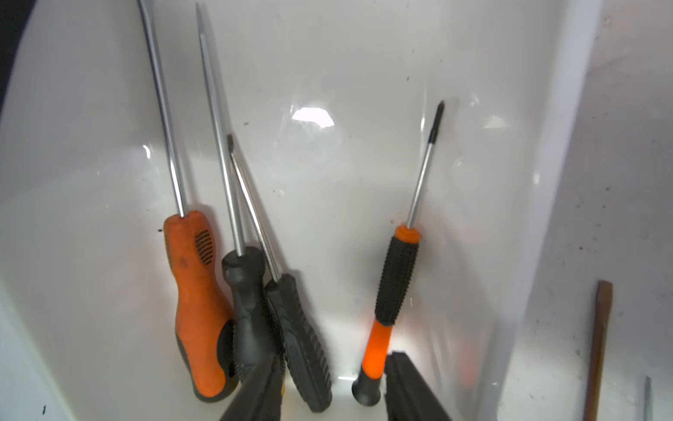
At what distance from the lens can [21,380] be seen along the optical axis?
0.228 m

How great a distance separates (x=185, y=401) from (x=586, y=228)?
231 millimetres

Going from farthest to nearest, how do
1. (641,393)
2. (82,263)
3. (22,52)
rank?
(641,393) > (82,263) > (22,52)

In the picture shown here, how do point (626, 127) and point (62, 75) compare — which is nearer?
point (62, 75)

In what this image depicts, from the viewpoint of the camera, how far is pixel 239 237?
0.142 meters

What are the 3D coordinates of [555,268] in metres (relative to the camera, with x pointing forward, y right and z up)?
(0.157, 0.116, -0.028)

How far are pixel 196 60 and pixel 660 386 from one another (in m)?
0.255

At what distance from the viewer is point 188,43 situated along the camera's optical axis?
0.392 feet

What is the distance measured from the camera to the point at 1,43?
0.078 meters

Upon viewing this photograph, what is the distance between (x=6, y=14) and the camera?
7.9cm

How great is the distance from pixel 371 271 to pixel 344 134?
6.5 centimetres

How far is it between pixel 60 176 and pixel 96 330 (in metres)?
0.066

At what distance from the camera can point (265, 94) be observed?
12.4 cm

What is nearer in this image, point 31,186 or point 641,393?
point 31,186

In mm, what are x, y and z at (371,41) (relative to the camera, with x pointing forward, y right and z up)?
(115, 14, 63)

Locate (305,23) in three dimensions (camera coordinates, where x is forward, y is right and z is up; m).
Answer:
(0.115, -0.013, 0.070)

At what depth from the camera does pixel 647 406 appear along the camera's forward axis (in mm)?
143

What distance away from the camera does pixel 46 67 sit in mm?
94

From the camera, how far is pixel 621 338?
148 millimetres

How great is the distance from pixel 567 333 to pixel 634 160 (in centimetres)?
9.1

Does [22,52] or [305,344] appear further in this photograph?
[305,344]

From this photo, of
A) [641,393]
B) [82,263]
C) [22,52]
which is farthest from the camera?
[641,393]

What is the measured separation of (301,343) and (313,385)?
0.024 metres
